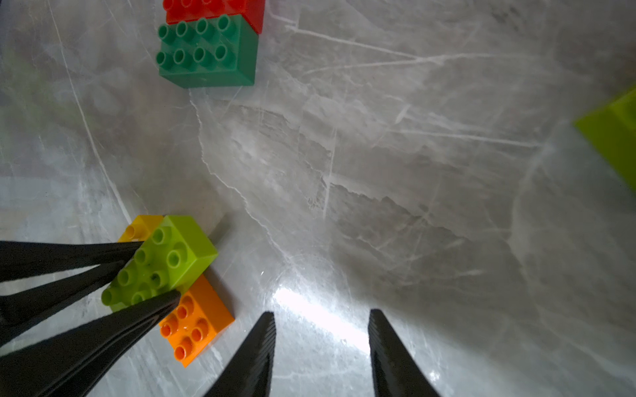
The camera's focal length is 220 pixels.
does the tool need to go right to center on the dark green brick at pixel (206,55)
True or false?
false
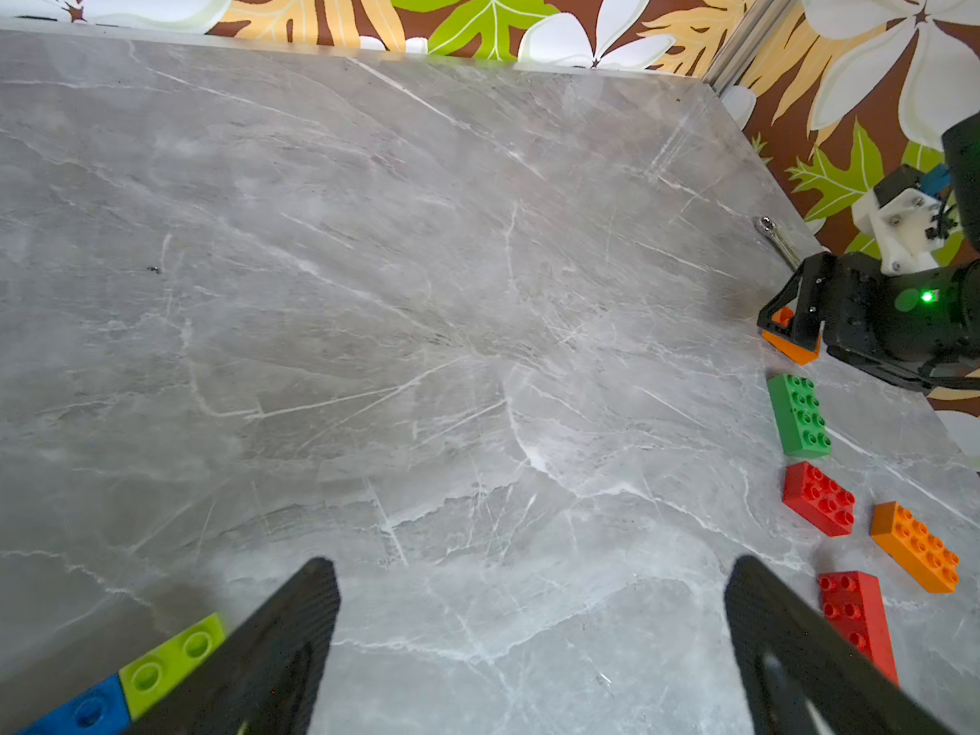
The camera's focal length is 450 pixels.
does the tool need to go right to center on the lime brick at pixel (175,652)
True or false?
false
